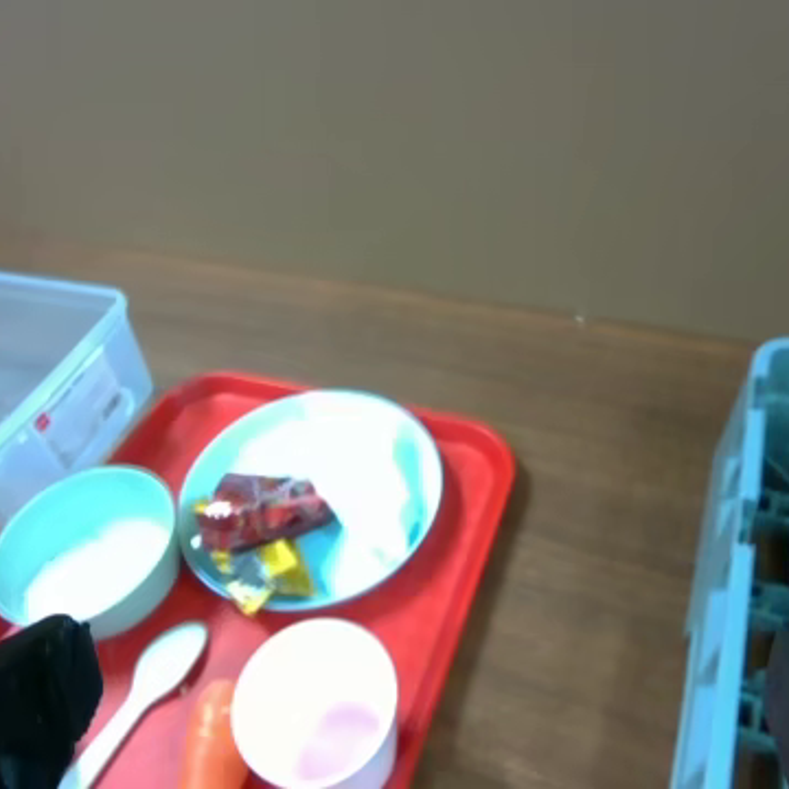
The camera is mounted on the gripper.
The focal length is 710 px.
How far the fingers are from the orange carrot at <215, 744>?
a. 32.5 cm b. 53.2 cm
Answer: a.
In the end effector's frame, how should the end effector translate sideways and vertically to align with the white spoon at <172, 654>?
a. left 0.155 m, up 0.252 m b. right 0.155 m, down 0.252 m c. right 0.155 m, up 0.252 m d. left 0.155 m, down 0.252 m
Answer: d.
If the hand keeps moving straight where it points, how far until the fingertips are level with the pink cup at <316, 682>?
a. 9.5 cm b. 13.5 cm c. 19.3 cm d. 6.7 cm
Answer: c.
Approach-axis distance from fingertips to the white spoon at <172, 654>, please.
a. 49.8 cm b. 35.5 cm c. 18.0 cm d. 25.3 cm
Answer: d.
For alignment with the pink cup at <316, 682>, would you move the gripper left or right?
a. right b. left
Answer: b.
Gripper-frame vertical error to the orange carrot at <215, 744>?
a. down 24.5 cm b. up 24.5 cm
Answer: a.
